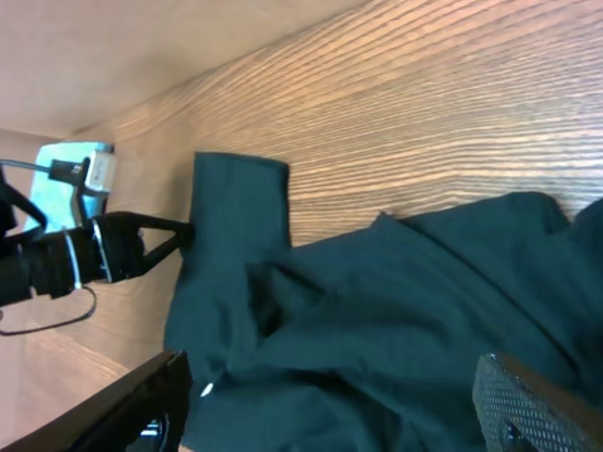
Operator: Quick one: depth of the shirt at pixel (437, 313)?
Robot: 0.263 metres
Operator: Tell me how far into the scene pixel (210, 357) sits, measured from the camera.
Robot: 0.418 metres
Operator: How far from the camera would you say pixel (230, 196) is?
Robot: 0.435 metres
Operator: Need to know how much deeper pixel (284, 406) is than pixel (464, 122).
Robot: 0.050 metres
Operator: Please verify whether the lens is less than 0.36 metres from pixel (498, 158).
Robot: yes
